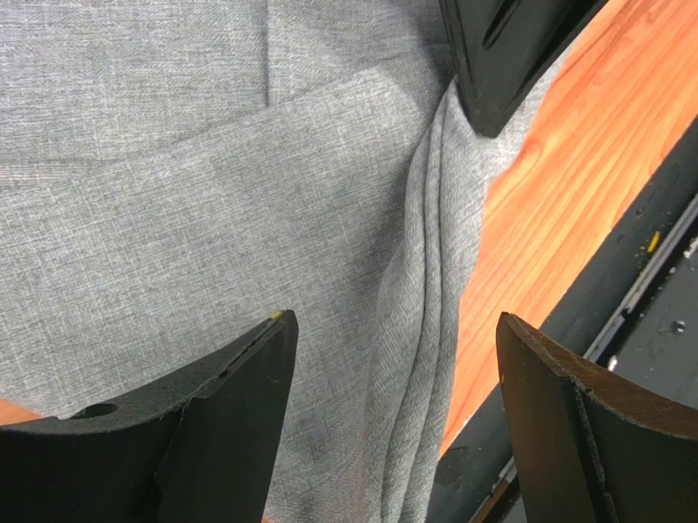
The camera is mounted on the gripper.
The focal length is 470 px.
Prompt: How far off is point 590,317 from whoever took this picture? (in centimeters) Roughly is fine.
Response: 23 cm

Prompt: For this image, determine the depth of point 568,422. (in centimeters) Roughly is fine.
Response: 8 cm

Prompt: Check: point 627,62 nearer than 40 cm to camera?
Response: Yes

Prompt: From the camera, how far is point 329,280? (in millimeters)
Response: 192 mm

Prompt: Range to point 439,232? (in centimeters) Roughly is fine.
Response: 18 cm

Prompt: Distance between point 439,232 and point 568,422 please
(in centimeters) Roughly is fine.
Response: 11 cm

